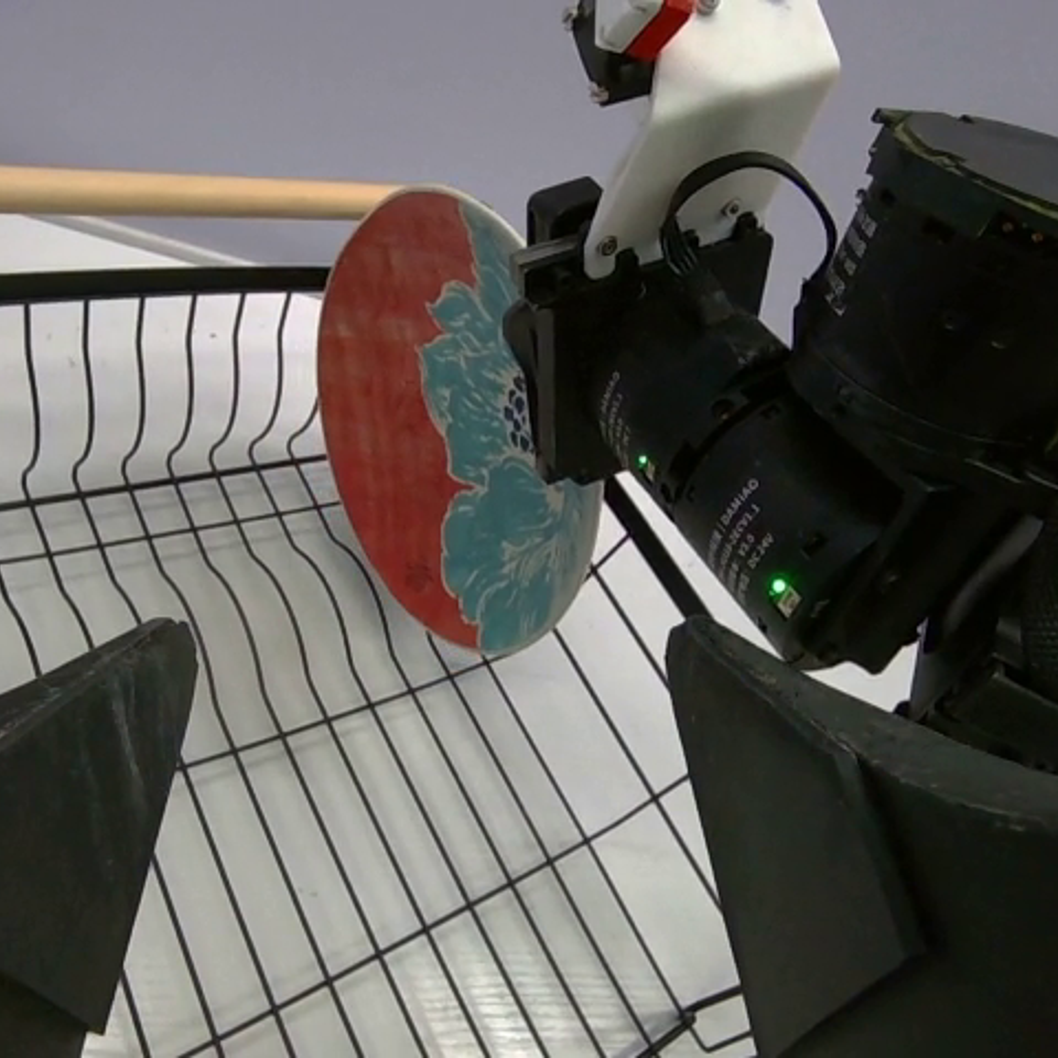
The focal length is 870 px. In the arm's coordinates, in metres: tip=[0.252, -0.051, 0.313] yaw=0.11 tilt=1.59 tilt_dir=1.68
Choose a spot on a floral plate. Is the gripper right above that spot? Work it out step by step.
Floral plate: pixel (439, 422)
Spot straight below the gripper: (200, 1005)
Gap right in the picture ≈ 0.047 m
Gap up in the picture ≈ 0.213 m
Picture right, in the arm's axes = (cos(yaw), sin(yaw)) = (cos(0.11), sin(0.11)) = (0.994, 0.110)
Picture up, in the arm's axes = (-sin(yaw), cos(yaw)) = (-0.110, 0.994)
Move = gap right × picture right + gap up × picture up = 0.047 × (0.994, 0.110) + 0.213 × (-0.110, 0.994) = (0.023, 0.217) m
Target = tip + move = (0.252, -0.051) + (0.023, 0.217) = (0.275, 0.166) m
Distance to move = √(0.023² + 0.217²) = 0.218 m
Lined up (within 0.02 m)? 0.218 ≥ 0.02, so no
